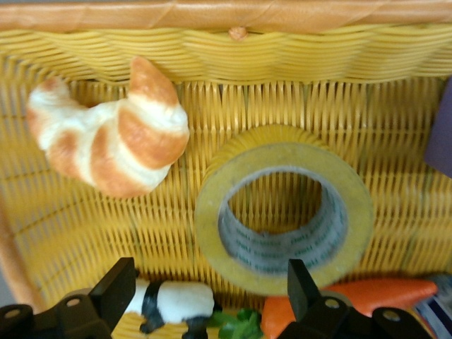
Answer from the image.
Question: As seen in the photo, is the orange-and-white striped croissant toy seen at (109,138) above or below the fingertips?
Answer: Above.

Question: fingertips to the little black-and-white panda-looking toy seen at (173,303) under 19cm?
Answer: Yes.

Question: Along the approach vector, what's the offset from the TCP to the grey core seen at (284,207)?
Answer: 6.1cm.

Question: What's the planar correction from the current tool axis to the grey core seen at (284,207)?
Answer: Right 5.6cm / up 2.8cm.

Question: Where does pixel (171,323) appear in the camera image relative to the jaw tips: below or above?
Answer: Below.

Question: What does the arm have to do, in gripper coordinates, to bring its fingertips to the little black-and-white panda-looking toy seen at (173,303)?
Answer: Left 3.6cm / down 5.2cm / forward 5.8cm.

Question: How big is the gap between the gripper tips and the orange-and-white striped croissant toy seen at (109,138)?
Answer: 10.2cm.

